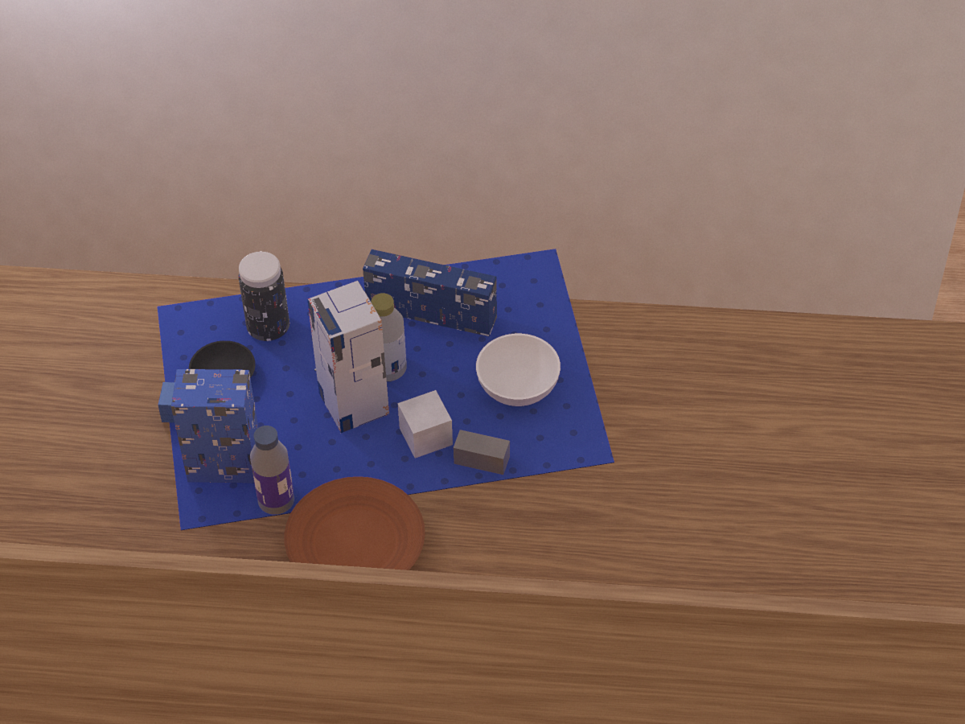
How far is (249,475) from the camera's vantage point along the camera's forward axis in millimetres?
2666

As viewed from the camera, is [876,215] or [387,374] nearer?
[387,374]

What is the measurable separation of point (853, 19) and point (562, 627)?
1.10 m

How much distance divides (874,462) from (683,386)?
27.9 centimetres

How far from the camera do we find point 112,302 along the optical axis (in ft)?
9.46

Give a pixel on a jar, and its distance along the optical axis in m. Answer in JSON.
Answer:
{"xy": [264, 296], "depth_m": 2.750}

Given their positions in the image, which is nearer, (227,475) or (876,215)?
(227,475)

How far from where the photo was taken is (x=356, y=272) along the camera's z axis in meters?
3.37

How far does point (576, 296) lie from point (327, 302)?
33.11 inches

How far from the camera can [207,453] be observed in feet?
8.62

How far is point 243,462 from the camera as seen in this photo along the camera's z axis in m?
2.64

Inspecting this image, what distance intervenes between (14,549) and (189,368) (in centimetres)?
61.2

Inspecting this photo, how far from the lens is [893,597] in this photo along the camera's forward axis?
2.56 m

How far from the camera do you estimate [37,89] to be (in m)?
3.11

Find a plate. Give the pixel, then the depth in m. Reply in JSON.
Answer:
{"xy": [355, 525], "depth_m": 2.630}

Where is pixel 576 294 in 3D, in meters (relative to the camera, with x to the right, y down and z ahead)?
(0.156, -0.113, 3.367)

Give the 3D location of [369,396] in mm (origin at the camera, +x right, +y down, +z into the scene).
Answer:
(-151, 47, 2698)

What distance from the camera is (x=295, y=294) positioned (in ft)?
9.47
